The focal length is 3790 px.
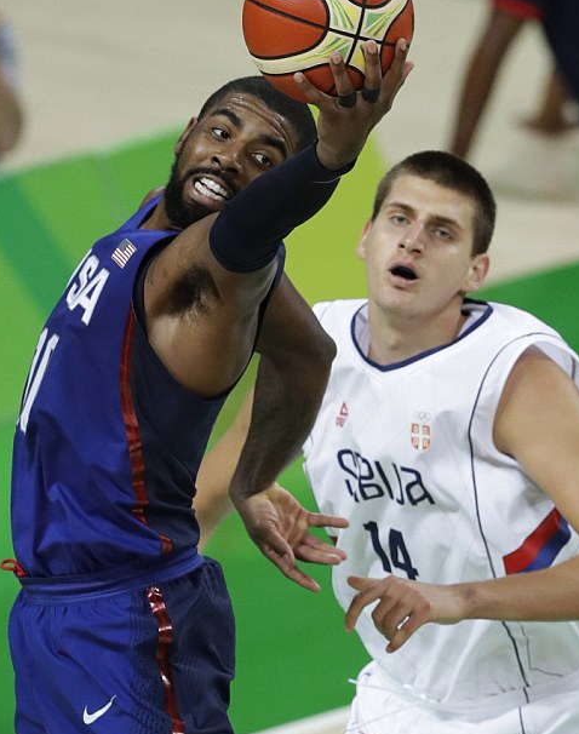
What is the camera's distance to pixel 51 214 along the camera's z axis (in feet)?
45.5

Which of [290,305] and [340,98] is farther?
[290,305]

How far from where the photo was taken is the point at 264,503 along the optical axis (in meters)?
7.20

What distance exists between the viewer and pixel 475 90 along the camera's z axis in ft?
63.4

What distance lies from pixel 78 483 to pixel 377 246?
65.0 inches

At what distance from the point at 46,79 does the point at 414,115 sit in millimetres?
2627

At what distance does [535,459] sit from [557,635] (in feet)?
1.84

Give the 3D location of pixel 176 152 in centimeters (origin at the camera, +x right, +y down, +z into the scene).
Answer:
(-20, -38, 668)

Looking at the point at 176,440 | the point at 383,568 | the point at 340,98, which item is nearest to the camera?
the point at 340,98

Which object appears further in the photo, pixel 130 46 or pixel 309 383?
pixel 130 46

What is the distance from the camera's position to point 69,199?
13.9 m

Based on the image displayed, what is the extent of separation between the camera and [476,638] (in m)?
7.45

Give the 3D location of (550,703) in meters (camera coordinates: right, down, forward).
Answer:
(0.51, 0.66, 7.44)

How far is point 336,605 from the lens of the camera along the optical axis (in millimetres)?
11601

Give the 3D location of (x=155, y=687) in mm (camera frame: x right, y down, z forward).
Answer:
(-225, 537, 6357)

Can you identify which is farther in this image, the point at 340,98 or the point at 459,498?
the point at 459,498

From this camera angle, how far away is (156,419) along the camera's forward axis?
631cm

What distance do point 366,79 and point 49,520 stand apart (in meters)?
1.34

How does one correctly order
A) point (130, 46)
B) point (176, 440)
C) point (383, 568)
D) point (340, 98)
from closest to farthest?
point (340, 98), point (176, 440), point (383, 568), point (130, 46)

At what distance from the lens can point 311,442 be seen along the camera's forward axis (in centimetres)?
780

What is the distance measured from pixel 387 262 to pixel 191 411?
147 cm

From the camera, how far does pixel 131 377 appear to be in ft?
20.5

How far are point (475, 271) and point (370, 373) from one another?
1.10 feet
